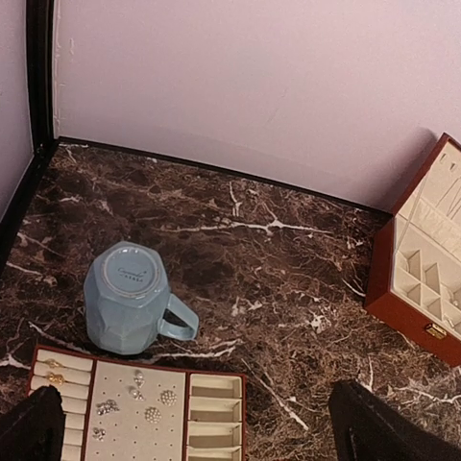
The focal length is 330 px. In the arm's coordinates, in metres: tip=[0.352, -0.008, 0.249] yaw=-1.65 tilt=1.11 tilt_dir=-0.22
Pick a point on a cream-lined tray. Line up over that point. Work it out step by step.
Cream-lined tray: at (129, 410)
Where the gripper would land: (133, 436)
Error right in the picture ≈ -0.005 m
Error up in the picture ≈ 0.026 m
Picture right, in the arm's axes = (cos(yaw), sin(yaw)) = (cos(-1.65), sin(-1.65)) = (-0.079, -0.997)
Picture up, in the arm's axes = (-sin(yaw), cos(yaw)) = (0.997, -0.079)
Move = error right × picture right + error up × picture up = -0.005 × (-0.079, -0.997) + 0.026 × (0.997, -0.079) = (0.026, 0.003) m
New position = tip + move = (0.352, -0.008) + (0.026, 0.003) = (0.378, -0.005) m
Length of the move = √(0.026² + 0.003²) = 0.026 m
Lined up before the move (within 0.02 m)? 0.026 ≥ 0.02, so no
